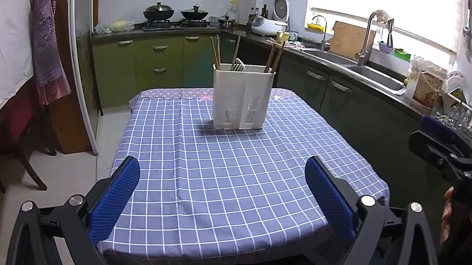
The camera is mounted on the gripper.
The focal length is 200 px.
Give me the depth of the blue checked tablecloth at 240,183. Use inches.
Depth: 14.0in.
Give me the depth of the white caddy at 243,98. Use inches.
Depth: 18.9in.
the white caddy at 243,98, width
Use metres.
I'd estimate 0.138m.
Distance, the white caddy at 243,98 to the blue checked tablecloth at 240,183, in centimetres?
About 20.4cm, straight-line.
